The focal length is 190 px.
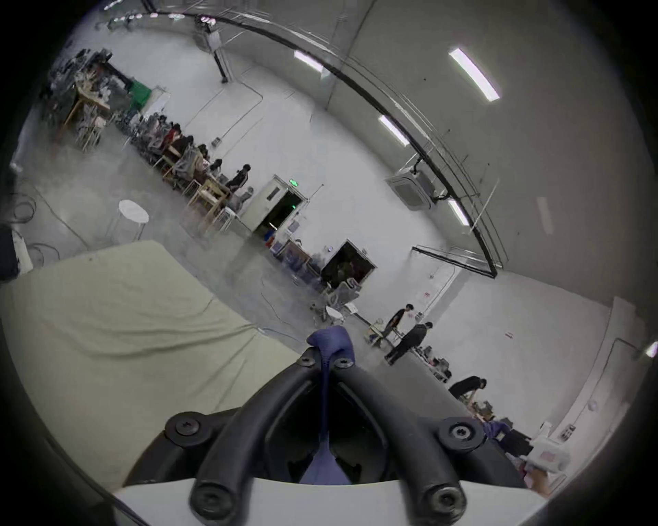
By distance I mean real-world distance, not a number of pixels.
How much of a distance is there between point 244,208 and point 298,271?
2.933 m

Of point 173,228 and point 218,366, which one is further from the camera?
point 173,228

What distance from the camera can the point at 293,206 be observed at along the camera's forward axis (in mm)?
6606

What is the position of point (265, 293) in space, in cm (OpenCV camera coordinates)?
(-108.9, 50.1, 317.8)

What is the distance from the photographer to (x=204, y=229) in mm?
3234

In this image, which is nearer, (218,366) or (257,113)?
(218,366)

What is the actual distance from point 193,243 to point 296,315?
6.992 ft

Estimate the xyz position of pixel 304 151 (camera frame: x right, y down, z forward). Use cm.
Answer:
(-87.1, -401.9, 620.9)

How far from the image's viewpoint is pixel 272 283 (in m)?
3.903

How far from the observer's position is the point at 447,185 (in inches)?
122.46

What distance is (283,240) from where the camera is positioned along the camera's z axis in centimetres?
662.0

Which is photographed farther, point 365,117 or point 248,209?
point 248,209

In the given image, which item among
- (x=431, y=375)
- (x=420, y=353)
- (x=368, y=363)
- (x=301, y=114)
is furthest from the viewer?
(x=301, y=114)

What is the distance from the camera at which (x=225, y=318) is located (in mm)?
998

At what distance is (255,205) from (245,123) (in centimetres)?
325.0

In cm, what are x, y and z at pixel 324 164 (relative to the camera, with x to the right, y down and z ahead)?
(-16.3, -360.3, 644.1)

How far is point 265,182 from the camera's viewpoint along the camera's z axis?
619.8 centimetres

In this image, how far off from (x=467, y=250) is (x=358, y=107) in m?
6.978

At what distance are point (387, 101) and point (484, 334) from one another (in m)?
7.772

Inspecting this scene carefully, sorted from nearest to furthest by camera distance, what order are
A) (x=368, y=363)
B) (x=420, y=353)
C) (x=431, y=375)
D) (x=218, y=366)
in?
(x=218, y=366) → (x=431, y=375) → (x=368, y=363) → (x=420, y=353)

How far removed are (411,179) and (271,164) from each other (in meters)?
4.904

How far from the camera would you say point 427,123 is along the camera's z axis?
359.7 centimetres

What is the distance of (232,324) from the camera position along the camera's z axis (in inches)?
39.72
